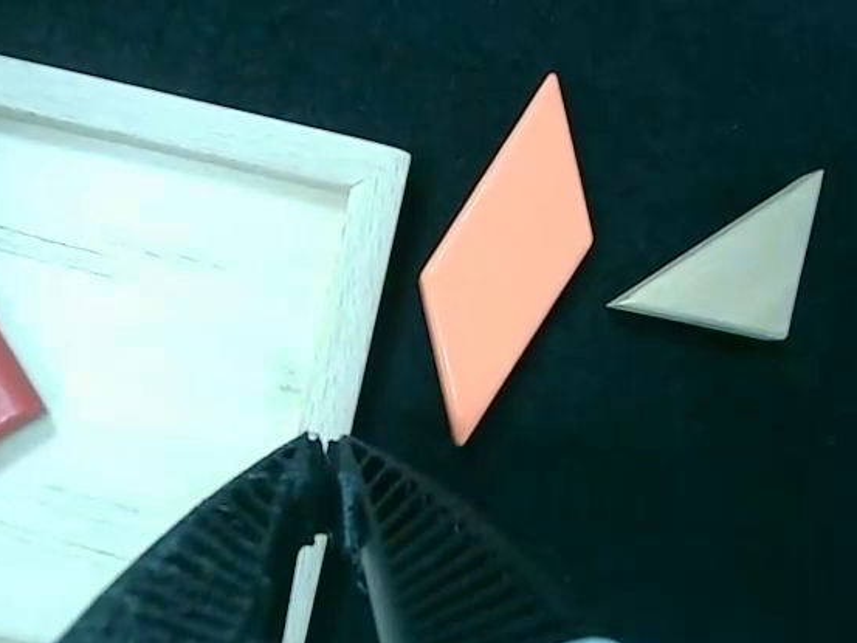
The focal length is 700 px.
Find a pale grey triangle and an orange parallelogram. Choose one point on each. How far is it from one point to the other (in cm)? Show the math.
Pale grey triangle: pixel (729, 273), depth ~ 14.0 cm
Orange parallelogram: pixel (509, 257), depth ~ 13.6 cm
Offset across the image ~ 4.4 cm
Depth offset = 14.0 - 13.6 = 0.4 cm
Total distance = sqrt(offset across the image**2 + depth offset**2) = sqrt(4.4**2 + 0.4**2) = 4.4 cm
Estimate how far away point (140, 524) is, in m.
0.14
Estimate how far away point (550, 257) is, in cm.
13.7
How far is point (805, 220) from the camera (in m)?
0.14
